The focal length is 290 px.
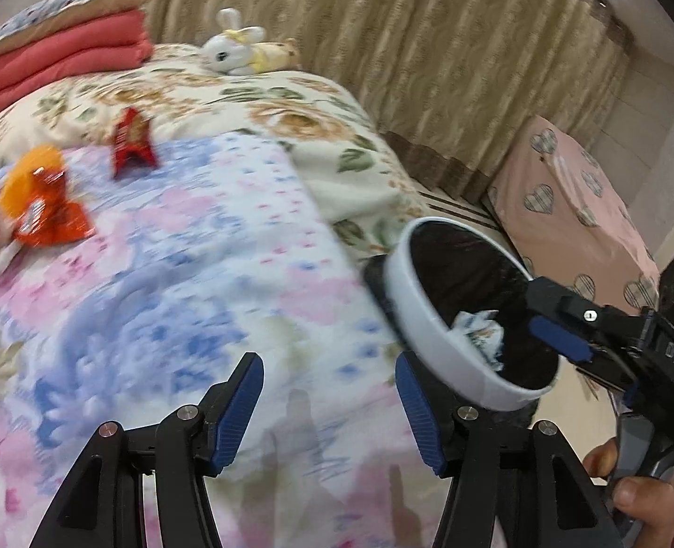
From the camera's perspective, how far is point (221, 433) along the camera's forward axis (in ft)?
0.224

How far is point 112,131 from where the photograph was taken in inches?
12.58

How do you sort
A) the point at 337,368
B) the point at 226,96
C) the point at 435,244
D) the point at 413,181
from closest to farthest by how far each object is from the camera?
the point at 337,368 < the point at 435,244 < the point at 226,96 < the point at 413,181

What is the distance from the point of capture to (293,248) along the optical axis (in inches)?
9.32

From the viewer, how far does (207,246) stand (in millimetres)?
205

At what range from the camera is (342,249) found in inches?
10.42

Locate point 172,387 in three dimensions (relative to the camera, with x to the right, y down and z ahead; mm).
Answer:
(-90, 62, 132)

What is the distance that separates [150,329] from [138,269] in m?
0.049

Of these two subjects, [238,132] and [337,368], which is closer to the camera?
[337,368]

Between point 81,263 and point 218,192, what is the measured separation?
0.149 m

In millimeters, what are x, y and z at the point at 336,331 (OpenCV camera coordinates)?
(0, 39, 194)

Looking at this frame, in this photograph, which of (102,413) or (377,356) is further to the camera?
(377,356)

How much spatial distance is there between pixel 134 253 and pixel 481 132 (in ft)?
6.136

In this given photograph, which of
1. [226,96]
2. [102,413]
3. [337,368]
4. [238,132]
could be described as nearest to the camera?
[102,413]

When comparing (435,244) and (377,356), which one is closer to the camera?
(377,356)

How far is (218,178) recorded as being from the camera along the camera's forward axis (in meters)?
0.279

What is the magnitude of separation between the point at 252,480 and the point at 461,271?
1.015 ft

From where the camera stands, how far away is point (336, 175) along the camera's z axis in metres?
0.433

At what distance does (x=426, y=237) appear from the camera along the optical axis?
0.284 meters

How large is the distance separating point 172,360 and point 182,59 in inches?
36.49

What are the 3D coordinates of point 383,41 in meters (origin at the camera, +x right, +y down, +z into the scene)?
(0.239, -1.143, 1.071)

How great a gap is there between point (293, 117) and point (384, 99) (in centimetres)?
118.8

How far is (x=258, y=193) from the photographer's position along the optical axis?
280 millimetres
